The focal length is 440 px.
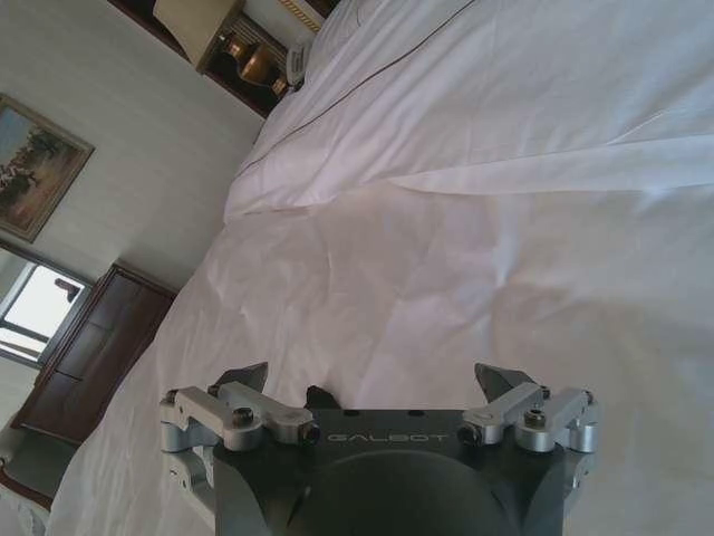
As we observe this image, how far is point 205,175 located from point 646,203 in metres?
3.49

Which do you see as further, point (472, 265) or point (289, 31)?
point (289, 31)

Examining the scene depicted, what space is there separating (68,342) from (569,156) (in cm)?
314.0

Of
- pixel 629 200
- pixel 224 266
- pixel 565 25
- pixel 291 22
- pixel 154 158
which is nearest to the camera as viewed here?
pixel 629 200

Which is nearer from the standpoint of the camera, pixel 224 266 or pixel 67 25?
pixel 224 266

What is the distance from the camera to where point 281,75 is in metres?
2.33

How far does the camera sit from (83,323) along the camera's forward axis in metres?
2.75

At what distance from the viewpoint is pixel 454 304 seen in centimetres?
37.1

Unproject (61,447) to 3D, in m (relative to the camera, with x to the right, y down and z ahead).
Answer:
(-1.934, 1.173, 2.895)

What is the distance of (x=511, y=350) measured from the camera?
12.03 inches

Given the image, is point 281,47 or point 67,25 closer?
point 281,47

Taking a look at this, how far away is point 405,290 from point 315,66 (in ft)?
4.46

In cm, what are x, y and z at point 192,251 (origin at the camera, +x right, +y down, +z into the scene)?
(-125.1, -15.5, 343.2)

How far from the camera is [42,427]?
2.71m

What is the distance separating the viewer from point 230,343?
0.78m

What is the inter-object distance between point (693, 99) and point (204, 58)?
2.33 meters

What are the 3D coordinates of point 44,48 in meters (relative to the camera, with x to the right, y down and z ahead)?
(-2.064, -1.498, 2.913)

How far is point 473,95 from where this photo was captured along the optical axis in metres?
0.40

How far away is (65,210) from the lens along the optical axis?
3.05 m

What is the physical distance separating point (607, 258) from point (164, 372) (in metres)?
1.05

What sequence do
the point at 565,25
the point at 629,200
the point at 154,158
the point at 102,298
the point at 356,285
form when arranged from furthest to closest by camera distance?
the point at 154,158 > the point at 102,298 > the point at 356,285 > the point at 565,25 > the point at 629,200

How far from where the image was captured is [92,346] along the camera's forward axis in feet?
9.13

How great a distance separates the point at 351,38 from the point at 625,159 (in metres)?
0.69
